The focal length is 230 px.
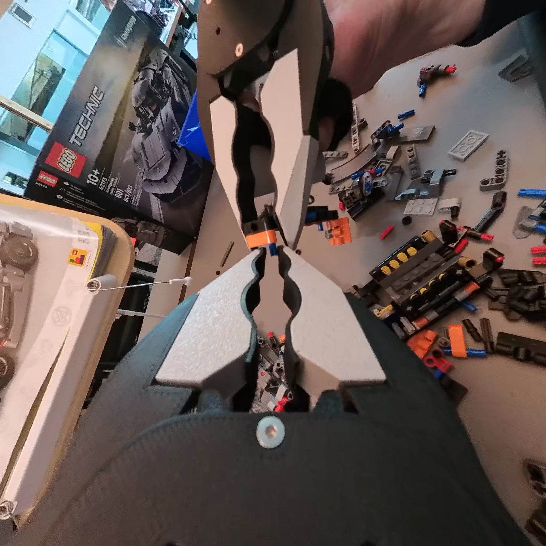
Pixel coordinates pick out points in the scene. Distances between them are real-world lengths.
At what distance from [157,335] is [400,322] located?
0.589 ft

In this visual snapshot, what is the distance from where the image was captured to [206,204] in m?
0.527

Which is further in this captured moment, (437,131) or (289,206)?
(437,131)

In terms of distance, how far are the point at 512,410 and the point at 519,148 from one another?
19.4 centimetres

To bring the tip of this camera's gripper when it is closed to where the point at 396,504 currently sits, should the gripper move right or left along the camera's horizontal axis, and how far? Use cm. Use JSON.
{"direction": "right", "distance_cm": 2.1}

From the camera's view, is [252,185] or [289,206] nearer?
[289,206]

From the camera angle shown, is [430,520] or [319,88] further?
[319,88]

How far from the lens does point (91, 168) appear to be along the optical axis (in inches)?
14.67

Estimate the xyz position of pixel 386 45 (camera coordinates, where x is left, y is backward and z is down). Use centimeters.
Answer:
(-7.4, -15.1, -15.0)

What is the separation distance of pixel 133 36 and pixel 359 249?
0.593 meters

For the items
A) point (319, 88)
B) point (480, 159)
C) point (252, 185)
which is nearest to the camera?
point (319, 88)

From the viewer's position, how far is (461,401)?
0.528ft

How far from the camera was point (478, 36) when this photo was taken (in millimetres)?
177

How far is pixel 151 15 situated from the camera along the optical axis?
2.668m

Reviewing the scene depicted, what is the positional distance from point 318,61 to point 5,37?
26.461 feet

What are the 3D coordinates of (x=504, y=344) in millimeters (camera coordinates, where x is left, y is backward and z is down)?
(-153, -152, 47)

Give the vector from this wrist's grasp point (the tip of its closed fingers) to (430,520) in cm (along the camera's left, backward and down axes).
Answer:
(-2.6, 11.3, 5.7)

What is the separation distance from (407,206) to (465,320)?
0.376 ft

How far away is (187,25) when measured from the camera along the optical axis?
7.492ft

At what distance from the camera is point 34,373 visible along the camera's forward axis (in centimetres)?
20.8

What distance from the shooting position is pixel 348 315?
0.084 meters

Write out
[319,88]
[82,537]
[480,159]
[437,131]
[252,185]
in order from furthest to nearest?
[437,131]
[480,159]
[252,185]
[319,88]
[82,537]

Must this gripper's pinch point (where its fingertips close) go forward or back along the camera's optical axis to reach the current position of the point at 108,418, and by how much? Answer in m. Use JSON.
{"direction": "back", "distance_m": 0.097}

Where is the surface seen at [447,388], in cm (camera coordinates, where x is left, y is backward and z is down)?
(-12.5, -16.5, 8.3)

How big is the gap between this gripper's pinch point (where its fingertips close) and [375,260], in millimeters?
130

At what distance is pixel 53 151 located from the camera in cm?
33.9

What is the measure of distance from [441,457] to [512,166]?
0.237 meters
